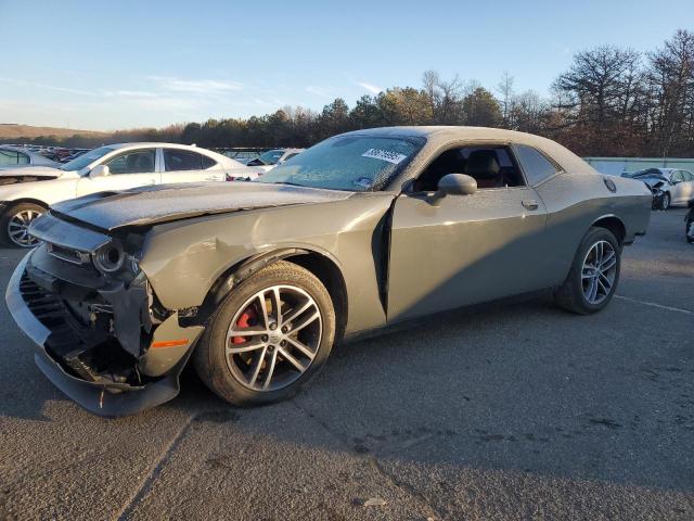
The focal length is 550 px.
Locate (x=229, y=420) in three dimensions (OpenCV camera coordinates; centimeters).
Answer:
(-61, 83, 286)

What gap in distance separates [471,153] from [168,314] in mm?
2653

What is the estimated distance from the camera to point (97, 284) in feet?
8.82

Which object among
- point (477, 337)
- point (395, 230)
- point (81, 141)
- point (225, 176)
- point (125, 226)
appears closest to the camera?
point (125, 226)

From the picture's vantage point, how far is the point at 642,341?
434cm

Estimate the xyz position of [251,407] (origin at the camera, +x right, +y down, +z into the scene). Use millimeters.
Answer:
(-521, 798, 2990)

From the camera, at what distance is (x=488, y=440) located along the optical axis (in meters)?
2.75

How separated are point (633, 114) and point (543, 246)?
4897 centimetres

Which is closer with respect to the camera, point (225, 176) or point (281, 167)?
point (281, 167)

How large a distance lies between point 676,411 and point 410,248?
5.83ft

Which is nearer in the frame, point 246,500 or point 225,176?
point 246,500

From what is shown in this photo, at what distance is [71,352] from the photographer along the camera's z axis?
2561mm

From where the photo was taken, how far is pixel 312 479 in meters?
2.38

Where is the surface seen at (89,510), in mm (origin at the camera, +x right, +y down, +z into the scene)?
(-992, 963, 2121)

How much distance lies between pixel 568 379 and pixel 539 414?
2.06ft

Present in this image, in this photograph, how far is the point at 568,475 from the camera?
8.05 feet

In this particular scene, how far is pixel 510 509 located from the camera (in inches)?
87.0

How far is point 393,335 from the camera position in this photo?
4223 millimetres

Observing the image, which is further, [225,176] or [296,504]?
[225,176]

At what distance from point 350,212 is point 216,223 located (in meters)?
0.85

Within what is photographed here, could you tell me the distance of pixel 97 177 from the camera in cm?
830

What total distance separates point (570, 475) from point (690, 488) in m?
0.49

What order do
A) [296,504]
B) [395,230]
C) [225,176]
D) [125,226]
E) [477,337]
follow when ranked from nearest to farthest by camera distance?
[296,504] → [125,226] → [395,230] → [477,337] → [225,176]
